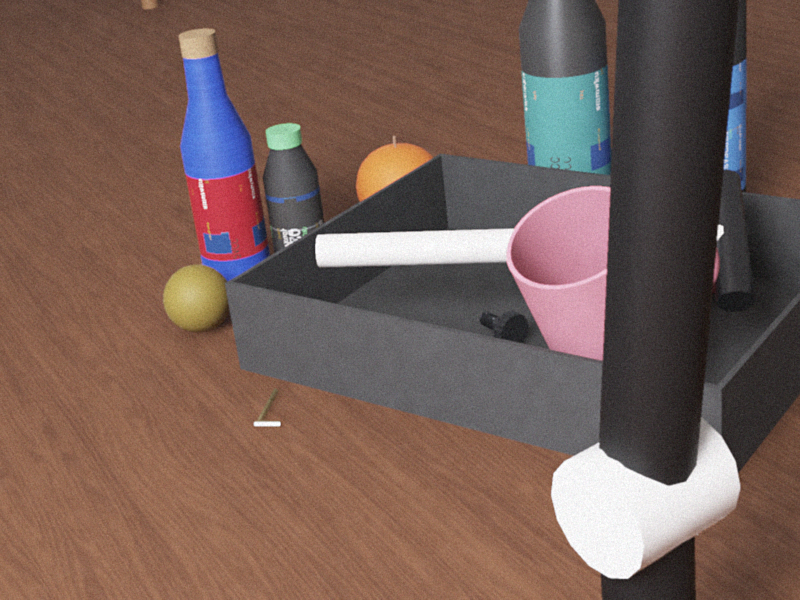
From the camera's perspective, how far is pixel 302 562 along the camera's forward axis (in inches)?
32.20

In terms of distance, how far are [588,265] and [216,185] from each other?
354mm

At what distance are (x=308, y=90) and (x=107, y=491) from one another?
0.92m

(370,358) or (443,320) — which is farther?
(443,320)

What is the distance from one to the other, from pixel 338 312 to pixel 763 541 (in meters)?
0.34

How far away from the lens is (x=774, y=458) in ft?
2.83

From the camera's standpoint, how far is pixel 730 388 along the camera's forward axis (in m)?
0.81

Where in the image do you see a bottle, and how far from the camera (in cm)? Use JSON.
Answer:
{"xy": [290, 187], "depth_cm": 115.9}

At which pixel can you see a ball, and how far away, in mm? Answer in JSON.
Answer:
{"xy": [196, 298], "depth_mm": 1090}

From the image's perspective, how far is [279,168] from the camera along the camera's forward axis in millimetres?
1158

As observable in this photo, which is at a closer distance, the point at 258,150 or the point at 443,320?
the point at 443,320

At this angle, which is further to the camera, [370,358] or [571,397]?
[370,358]

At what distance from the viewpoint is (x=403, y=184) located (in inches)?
46.89

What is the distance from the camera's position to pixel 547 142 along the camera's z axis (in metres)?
1.19

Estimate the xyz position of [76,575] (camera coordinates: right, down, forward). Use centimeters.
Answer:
(-20.0, 17.1, 83.1)

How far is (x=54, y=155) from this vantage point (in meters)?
1.61

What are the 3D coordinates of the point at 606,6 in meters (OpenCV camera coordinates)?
(0.303, -0.431, 1.968)

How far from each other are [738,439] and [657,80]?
424 mm

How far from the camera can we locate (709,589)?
0.75 m
